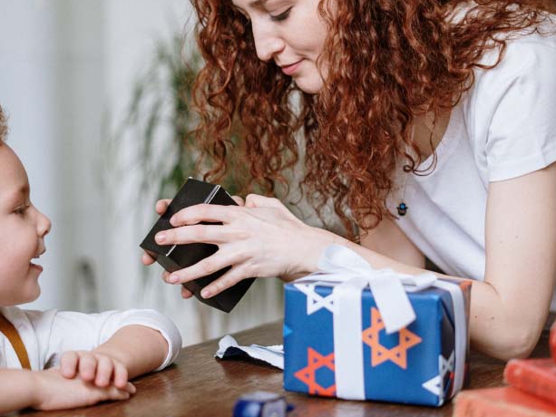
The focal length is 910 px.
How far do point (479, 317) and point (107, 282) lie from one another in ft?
9.37

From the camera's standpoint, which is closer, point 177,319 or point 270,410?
point 270,410

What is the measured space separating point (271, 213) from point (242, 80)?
453 mm

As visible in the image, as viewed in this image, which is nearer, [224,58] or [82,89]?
[224,58]

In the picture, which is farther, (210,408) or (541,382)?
(210,408)

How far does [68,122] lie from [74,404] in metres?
2.74

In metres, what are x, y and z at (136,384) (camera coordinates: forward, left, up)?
(1.26, 0.20, -0.25)

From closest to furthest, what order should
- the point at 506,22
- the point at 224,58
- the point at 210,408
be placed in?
the point at 210,408
the point at 506,22
the point at 224,58

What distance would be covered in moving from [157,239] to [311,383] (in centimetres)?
34

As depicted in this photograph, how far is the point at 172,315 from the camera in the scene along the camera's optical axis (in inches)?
152

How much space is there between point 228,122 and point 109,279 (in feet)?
7.60

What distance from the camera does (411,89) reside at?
1516 mm

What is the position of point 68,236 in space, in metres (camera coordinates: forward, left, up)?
(3.77, 0.88, -0.12)

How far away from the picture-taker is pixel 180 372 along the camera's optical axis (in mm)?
1345

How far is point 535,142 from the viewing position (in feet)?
4.54

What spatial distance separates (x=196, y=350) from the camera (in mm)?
1507

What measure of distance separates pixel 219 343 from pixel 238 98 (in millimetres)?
558

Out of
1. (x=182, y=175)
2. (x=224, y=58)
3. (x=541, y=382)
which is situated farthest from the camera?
(x=182, y=175)

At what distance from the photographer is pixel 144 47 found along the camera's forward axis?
12.6ft

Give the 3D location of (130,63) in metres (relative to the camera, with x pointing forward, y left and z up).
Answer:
(3.87, 0.63, 0.62)

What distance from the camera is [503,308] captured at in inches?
52.4

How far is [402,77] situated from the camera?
4.96 feet

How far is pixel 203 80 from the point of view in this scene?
183cm
